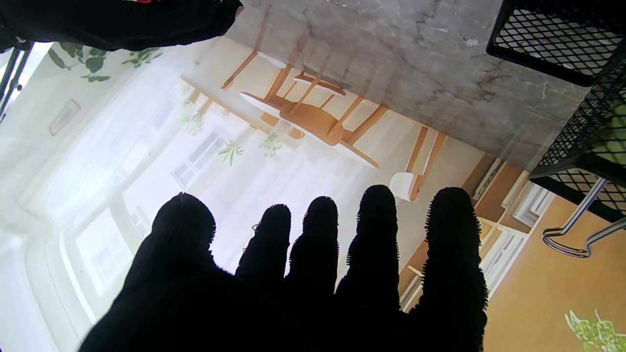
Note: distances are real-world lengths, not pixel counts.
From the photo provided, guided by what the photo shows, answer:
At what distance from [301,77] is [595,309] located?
632 mm

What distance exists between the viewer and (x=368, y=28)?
288 millimetres

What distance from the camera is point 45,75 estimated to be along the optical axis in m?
0.945

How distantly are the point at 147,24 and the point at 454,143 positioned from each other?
45.4 centimetres

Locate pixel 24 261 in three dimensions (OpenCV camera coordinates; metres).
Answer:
(-0.773, 0.224, 0.719)

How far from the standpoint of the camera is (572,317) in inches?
13.34

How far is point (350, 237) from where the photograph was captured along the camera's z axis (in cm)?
45.2

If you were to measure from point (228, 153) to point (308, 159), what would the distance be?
21.0cm

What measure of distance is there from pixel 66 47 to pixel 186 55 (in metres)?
0.522

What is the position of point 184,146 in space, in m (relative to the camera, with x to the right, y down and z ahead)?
(-0.317, -0.086, 0.694)

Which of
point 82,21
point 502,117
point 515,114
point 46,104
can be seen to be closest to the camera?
point 82,21

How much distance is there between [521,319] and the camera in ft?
1.155

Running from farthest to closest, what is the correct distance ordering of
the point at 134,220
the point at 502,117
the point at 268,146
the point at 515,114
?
the point at 134,220, the point at 268,146, the point at 502,117, the point at 515,114

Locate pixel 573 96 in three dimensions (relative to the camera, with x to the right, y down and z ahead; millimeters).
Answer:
(210, -65, 205)

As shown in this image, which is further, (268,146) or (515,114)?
(268,146)

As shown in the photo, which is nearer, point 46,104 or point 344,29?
point 344,29

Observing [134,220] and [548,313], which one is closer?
[548,313]

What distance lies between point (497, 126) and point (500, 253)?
0.607 ft

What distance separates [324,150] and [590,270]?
0.423 metres

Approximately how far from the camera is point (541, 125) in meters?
0.268

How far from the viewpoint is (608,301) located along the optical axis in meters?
0.333

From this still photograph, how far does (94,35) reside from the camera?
18.5cm

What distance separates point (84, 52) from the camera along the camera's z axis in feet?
3.002
